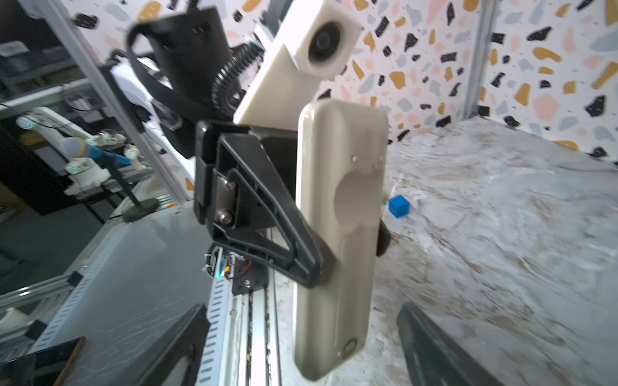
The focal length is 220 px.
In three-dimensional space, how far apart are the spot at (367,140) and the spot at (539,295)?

approximately 39.1 centimetres

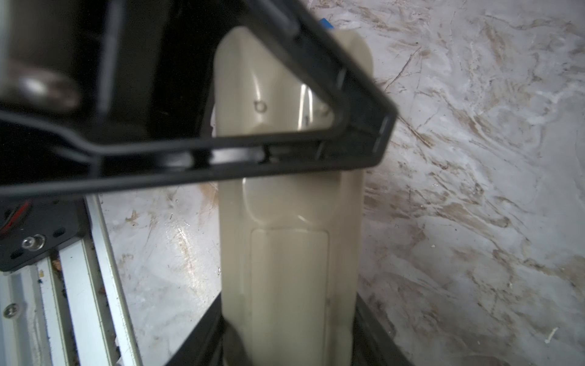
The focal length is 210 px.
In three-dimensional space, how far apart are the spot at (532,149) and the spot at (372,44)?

approximately 21.5 centimetres

